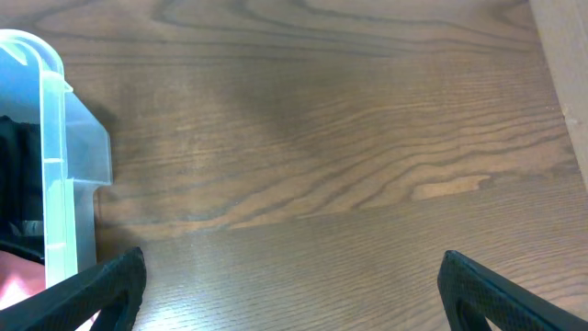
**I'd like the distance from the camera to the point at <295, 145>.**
35.3 cm

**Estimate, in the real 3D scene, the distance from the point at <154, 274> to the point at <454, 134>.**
40.0 cm

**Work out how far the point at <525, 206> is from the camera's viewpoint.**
40.0 cm

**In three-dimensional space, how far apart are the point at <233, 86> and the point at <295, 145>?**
10.0 cm

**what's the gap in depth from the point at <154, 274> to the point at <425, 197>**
7.3 cm

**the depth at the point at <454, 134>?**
39.8 cm

